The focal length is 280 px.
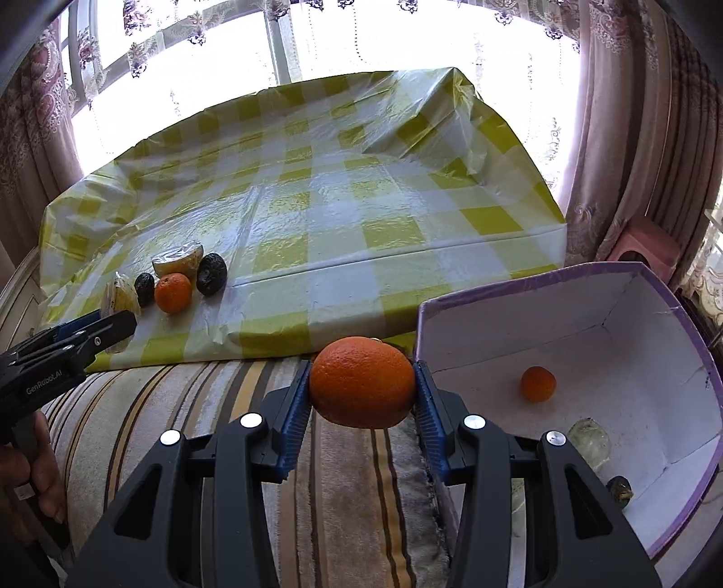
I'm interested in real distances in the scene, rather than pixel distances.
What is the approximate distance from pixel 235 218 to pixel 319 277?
19.6 centimetres

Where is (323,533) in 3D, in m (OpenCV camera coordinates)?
(-0.019, 0.112, 0.098)

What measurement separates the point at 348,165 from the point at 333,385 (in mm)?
411

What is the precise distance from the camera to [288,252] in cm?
26.9

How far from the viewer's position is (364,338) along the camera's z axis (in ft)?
0.363

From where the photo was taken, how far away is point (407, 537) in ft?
0.347

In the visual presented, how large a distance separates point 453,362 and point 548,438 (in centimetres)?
21.3

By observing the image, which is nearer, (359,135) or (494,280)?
(494,280)

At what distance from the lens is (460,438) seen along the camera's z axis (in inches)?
2.83

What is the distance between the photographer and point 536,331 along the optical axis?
0.258m

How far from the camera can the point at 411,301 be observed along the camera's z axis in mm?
208

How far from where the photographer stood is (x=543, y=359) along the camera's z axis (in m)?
0.268

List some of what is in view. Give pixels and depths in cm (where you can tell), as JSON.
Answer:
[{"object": "large orange", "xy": [363, 388], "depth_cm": 9.6}, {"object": "dark fruit", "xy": [620, 489]}, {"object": "purple box", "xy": [654, 332]}]

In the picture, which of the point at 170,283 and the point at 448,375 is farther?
the point at 448,375

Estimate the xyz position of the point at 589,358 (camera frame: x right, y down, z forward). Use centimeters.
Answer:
(27.9, 7.2, 25.5)

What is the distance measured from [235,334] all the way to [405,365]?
15.4 cm

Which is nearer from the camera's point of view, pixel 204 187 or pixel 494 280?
pixel 494 280

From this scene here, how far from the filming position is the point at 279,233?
297 millimetres
